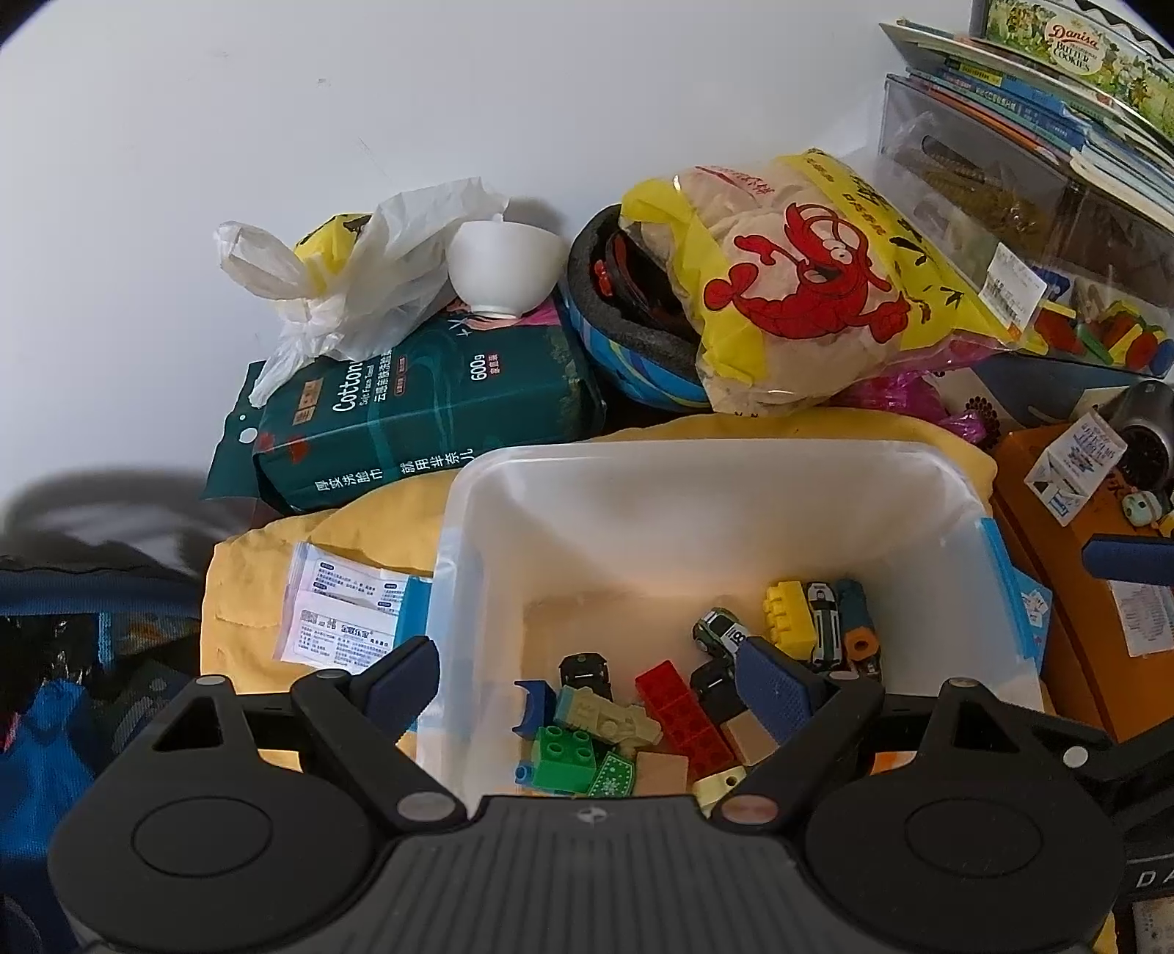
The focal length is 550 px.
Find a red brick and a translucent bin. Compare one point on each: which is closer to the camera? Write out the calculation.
Red brick: pixel (679, 709), depth ~ 31.0 cm
Translucent bin: pixel (705, 470), depth ~ 27.1 cm
Comparison: 27.1 < 31.0
Closer: translucent bin
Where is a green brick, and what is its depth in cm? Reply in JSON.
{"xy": [563, 756], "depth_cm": 27.6}
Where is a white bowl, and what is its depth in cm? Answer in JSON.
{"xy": [503, 268], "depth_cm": 37.9}
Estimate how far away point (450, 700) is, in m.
0.205
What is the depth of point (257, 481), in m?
0.389
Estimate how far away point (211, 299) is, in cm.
43.7
